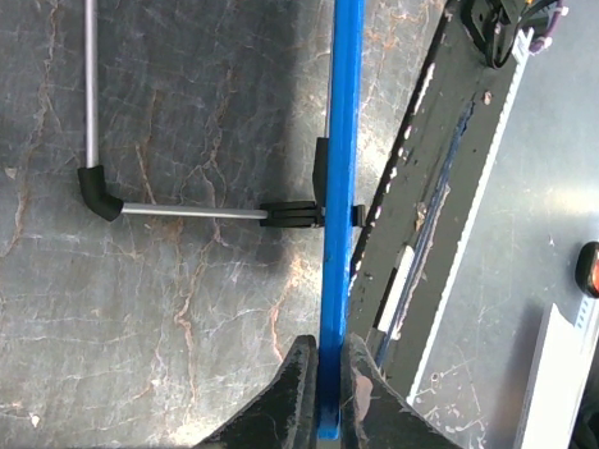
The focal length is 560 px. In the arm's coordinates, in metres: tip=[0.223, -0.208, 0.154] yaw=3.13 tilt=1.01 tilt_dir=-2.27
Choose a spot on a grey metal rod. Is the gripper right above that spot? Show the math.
Grey metal rod: at (133, 207)
Spot straight below the gripper: (97, 282)
Error right in the picture ≈ 0.019 m
Error up in the picture ≈ 0.033 m
Picture right, in the arm's axes = (cos(yaw), sin(yaw)) = (cos(3.13), sin(3.13)) = (-1.000, 0.012)
Picture up, in the arm's axes = (-sin(yaw), cos(yaw)) = (-0.012, -1.000)
Move = error right × picture right + error up × picture up = 0.019 × (-1.000, 0.012) + 0.033 × (-0.012, -1.000) = (-0.019, -0.033) m
Goal = tip + move = (0.223, -0.208) + (-0.019, -0.033) = (0.204, -0.241) m
Length of the move = √((-0.019)² + (-0.033)²) = 0.038 m
Lined up (within 0.02 m)? 0.038 ≥ 0.02, so no
